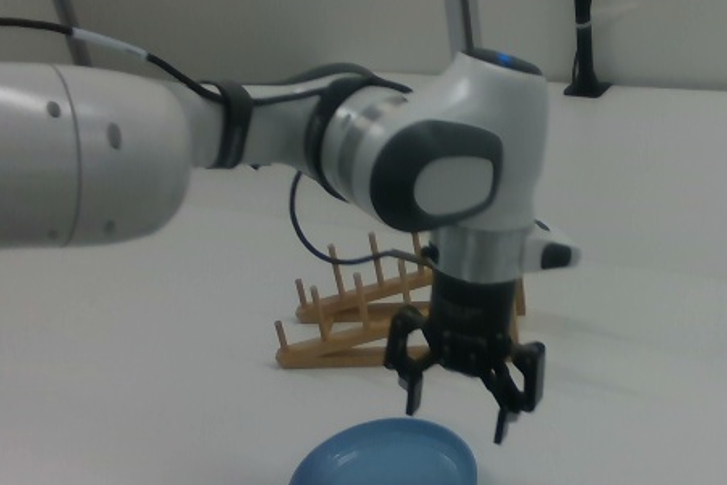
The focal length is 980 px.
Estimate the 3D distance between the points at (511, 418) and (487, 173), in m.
0.254
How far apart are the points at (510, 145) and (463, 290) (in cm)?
13.3
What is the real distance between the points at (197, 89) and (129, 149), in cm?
14.5
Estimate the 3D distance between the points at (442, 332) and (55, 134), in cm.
41.3
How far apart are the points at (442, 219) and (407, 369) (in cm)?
21.1
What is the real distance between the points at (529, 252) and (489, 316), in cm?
6.5
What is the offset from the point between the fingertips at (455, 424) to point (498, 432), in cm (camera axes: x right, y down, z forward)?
3.9, 0.3, -3.0
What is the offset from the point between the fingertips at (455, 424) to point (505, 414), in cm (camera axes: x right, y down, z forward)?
4.5, -1.4, -3.5
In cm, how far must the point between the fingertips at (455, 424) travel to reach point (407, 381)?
6.3
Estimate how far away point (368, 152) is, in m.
0.707
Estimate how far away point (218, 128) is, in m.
0.720
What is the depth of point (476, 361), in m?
0.861
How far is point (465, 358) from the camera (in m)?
0.875
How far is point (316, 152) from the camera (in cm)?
76.2
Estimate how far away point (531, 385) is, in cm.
85.7
